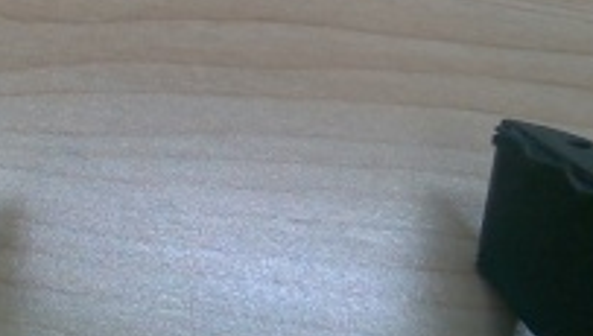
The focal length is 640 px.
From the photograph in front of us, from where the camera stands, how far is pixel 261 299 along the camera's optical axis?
10.4cm

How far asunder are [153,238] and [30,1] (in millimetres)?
55

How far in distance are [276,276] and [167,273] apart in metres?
0.02

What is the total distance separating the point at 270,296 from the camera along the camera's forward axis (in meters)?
0.10

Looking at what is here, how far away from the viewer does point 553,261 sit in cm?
8.5

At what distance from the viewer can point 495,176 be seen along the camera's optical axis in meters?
0.09

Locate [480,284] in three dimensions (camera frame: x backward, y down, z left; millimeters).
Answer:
(-111, 19, -29)

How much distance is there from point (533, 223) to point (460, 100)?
0.139 ft

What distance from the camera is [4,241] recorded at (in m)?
0.10

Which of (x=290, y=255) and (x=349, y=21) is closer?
(x=290, y=255)

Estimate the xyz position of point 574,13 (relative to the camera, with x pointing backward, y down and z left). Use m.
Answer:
(-0.138, -0.032, -0.055)

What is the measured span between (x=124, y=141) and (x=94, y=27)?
0.085 feet

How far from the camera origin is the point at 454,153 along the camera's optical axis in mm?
120

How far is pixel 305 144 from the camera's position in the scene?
0.381 ft

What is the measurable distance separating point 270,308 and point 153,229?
23 mm

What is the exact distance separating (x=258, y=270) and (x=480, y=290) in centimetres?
3.6

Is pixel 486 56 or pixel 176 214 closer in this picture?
pixel 176 214

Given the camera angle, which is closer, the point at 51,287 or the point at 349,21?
the point at 51,287

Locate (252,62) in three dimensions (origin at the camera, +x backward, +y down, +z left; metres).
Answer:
(-0.121, -0.020, 0.009)

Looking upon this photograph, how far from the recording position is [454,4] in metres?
0.13

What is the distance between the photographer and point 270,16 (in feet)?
0.41
